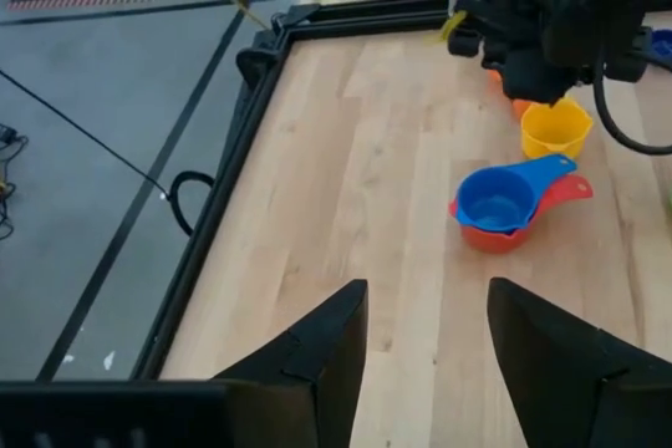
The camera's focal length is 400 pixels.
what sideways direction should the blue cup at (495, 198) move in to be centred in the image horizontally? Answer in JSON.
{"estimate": "left"}
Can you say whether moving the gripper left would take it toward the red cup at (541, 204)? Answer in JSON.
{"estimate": false}
